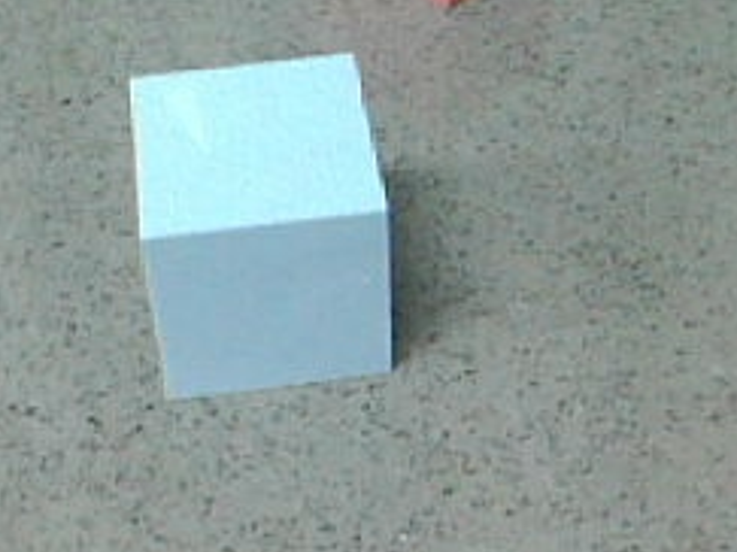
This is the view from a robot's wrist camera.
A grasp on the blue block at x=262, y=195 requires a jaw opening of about 6 centimetres.
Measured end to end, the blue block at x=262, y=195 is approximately 8 centimetres.
